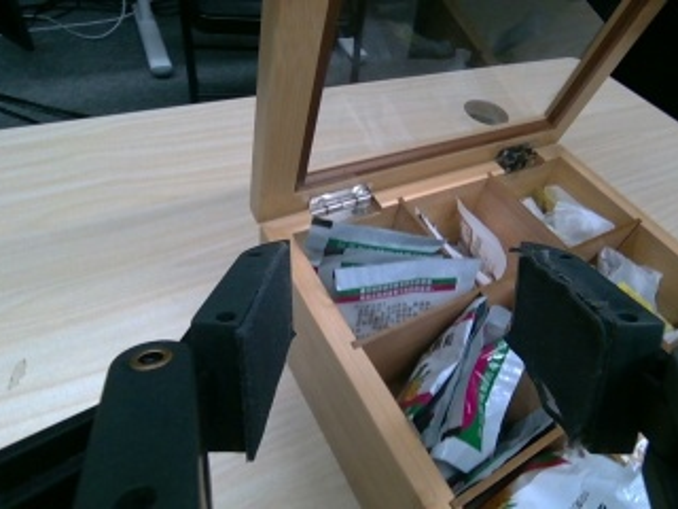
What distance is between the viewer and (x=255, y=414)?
7.7 cm

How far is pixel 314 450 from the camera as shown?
0.774ft

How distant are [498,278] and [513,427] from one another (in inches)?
2.86

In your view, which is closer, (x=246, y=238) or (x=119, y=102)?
(x=246, y=238)

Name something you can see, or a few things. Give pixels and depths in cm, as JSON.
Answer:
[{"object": "box wall", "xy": [342, 406], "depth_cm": 20.2}]

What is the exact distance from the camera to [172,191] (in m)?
0.344

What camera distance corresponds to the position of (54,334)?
261 mm

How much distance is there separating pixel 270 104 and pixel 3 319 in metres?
0.198

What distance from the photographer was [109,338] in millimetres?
263

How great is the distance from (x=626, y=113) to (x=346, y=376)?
0.535 metres

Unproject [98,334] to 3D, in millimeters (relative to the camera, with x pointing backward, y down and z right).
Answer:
(-264, 44, -134)

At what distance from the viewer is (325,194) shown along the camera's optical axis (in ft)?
0.807

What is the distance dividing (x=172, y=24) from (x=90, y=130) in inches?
67.14

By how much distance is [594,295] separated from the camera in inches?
3.06

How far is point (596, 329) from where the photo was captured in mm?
72

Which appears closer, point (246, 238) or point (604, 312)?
point (604, 312)

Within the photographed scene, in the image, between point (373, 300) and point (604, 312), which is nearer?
point (604, 312)

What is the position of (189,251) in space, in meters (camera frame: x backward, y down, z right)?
(-0.311, -0.002, -0.098)
